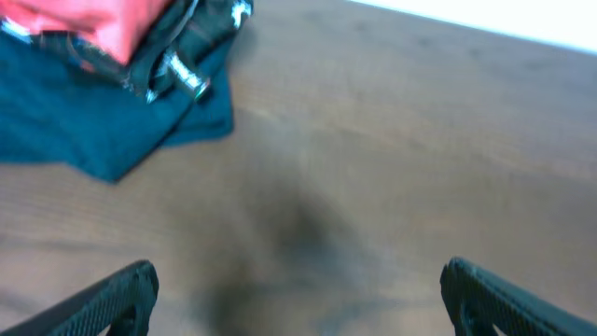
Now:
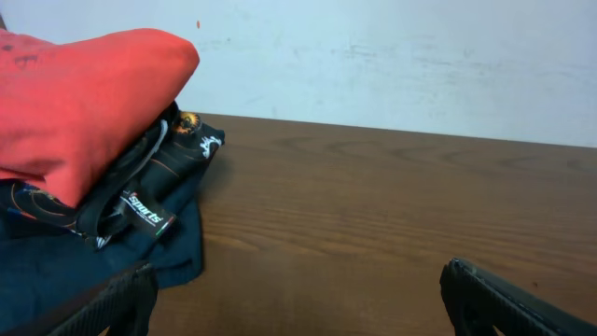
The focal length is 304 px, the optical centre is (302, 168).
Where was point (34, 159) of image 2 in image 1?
[87, 12]
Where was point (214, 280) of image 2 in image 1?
[242, 140]
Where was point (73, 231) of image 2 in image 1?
[124, 86]
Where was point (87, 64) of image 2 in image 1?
out of view
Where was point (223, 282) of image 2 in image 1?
[249, 142]
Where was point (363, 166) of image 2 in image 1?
[386, 52]
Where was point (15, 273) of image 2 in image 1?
[90, 114]
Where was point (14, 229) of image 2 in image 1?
[78, 77]
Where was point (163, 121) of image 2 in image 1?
out of view
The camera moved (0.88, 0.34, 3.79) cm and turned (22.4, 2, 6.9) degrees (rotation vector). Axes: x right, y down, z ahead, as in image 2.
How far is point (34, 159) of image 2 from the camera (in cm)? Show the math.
In image 1: (87, 12)
Lens distortion: small
Corrected for the turn = (87, 12) rotated by (-22.4, -2, -6.9) degrees = (83, 165)
Shift in x = 83 - 34 = 49 px
Pixels from centre = 83 - 302 = -219 px
Depth = (focal length * move right - pixels from centre * move ahead) / shift = (304 * 0.88 - (-219) * 3.79) / 49 = (267.52 - (-830.01)) / 49 = 1097.53 / 49 = 22.4 cm
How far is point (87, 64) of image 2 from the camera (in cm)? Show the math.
In image 1: out of view, so can't triangulate
Depth by eye ≈ 26.1 cm
